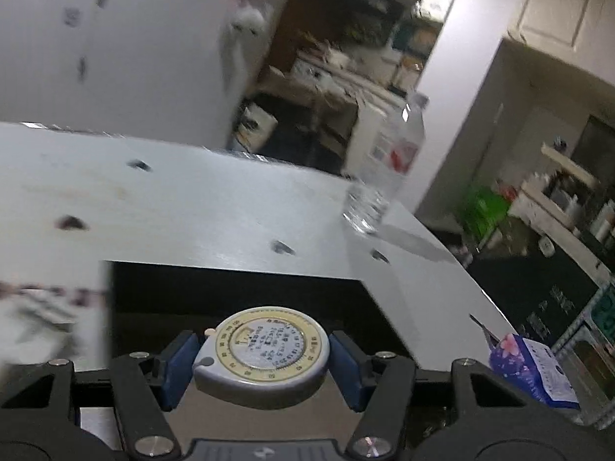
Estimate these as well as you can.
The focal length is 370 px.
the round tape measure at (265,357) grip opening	0.043 meters
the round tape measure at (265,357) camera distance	0.123 meters
